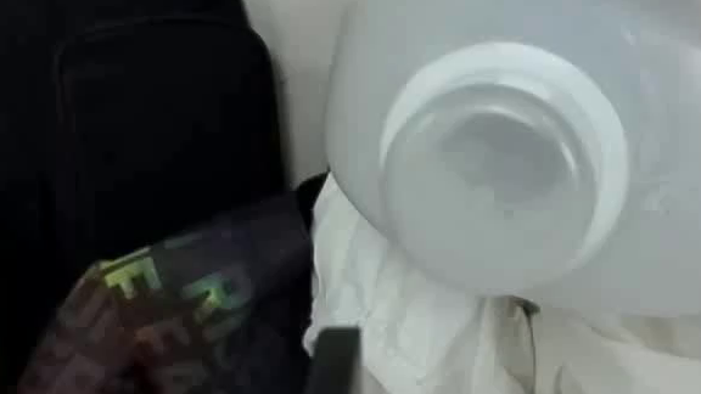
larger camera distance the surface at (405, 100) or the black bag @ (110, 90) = the black bag @ (110, 90)
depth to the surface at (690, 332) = 30.1 centimeters
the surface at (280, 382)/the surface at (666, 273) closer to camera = the surface at (666, 273)
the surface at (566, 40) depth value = 21.4 centimeters
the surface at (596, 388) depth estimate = 29.6 centimeters
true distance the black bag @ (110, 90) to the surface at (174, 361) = 13.5 centimeters
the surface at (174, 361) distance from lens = 42.2 centimeters
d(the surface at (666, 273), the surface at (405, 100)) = 9.4 centimeters
